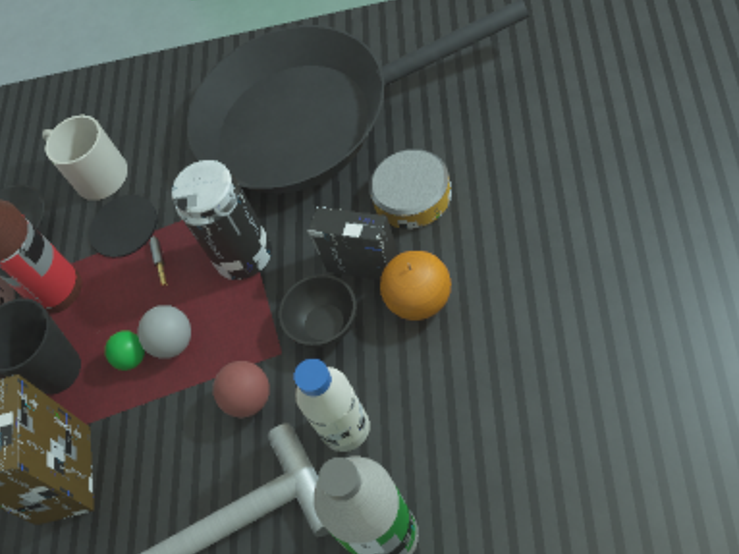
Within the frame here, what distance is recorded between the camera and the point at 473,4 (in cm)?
109.1

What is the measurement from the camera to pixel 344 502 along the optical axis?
2.136ft

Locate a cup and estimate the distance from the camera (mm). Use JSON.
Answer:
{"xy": [20, 338], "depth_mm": 926}

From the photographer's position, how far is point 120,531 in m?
0.840

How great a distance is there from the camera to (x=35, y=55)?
2.571 metres

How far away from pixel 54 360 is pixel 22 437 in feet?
0.472

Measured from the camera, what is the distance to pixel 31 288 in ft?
3.077

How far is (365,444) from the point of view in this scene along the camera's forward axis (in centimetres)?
83.7

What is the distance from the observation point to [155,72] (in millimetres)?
1153

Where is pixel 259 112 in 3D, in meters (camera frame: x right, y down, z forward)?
(-0.136, -0.202, 1.072)

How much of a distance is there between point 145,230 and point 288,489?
38.3cm

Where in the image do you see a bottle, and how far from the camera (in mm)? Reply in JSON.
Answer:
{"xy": [330, 406], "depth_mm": 754}

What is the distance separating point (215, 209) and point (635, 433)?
44.0 centimetres

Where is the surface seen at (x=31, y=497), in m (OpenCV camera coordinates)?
(-0.322, 0.210, 0.793)

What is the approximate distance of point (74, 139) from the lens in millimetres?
1060
